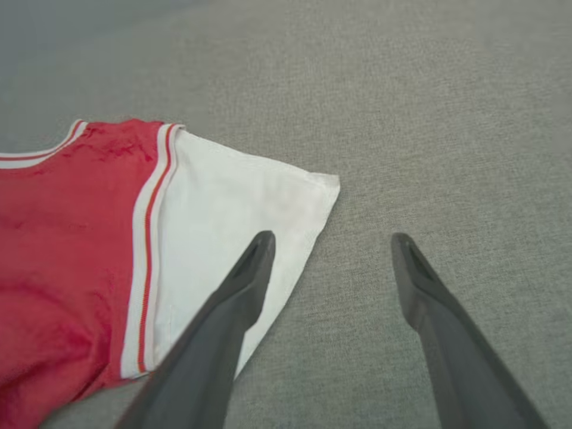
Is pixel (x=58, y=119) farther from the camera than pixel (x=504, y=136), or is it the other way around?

Pixel (x=58, y=119), by depth.

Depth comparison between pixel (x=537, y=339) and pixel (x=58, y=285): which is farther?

Pixel (x=58, y=285) is deeper.

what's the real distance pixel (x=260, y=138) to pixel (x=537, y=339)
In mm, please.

It comes to 199 millimetres.

